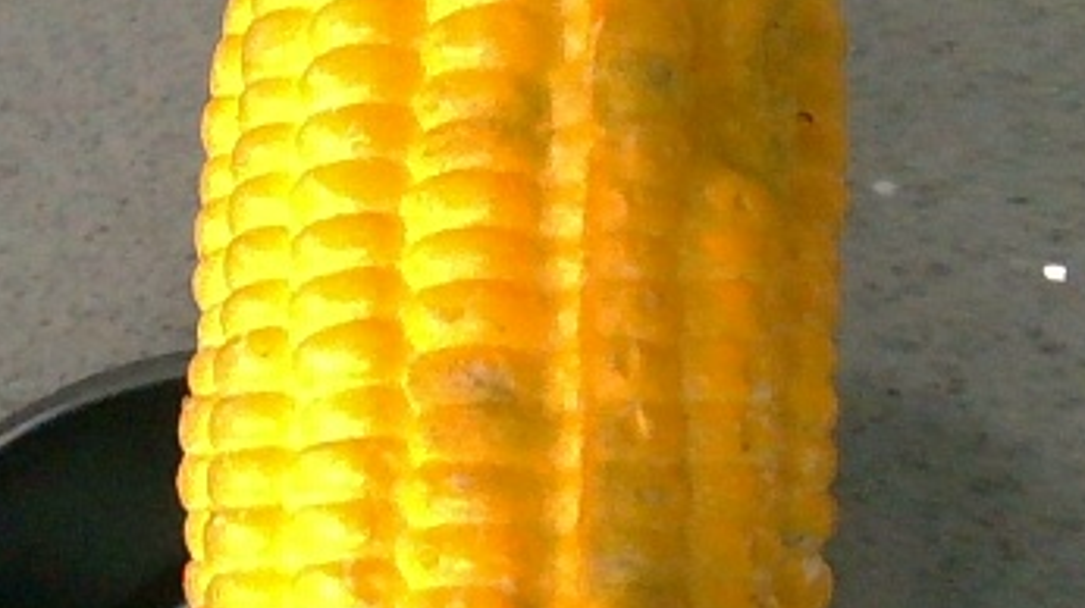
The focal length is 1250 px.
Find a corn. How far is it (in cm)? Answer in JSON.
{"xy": [512, 412], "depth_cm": 7.5}
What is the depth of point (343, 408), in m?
0.078
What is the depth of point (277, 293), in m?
0.083
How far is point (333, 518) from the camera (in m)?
0.077
